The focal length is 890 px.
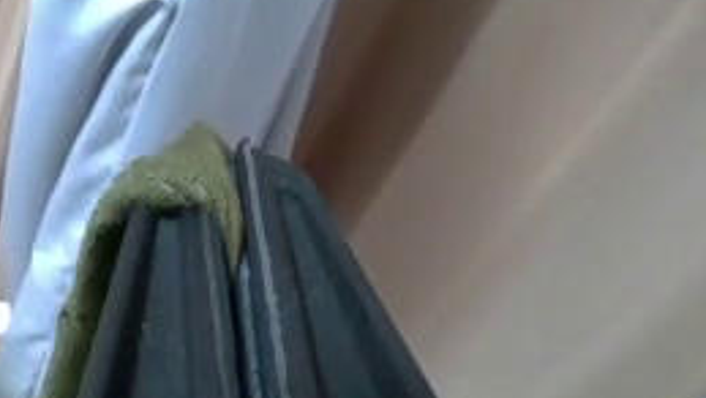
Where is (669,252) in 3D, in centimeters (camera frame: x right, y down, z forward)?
(21.8, 3.8, 68.9)

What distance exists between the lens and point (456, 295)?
77.0 cm

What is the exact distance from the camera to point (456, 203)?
2.382ft

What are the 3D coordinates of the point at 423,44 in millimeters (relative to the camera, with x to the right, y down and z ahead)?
(48, -112, 671)

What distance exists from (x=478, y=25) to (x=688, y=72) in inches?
5.30

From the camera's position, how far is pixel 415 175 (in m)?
0.73

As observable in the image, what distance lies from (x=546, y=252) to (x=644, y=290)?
0.237 ft

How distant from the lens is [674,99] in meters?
0.64

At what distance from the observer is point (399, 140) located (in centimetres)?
71.5

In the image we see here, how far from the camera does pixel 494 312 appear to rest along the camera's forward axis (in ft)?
2.51

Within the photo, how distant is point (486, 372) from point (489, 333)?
0.131 feet

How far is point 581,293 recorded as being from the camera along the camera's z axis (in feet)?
2.39

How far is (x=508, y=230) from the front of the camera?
0.72 meters

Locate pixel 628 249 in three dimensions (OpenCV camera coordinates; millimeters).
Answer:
(194, 37, 698)

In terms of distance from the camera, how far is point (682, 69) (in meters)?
0.62
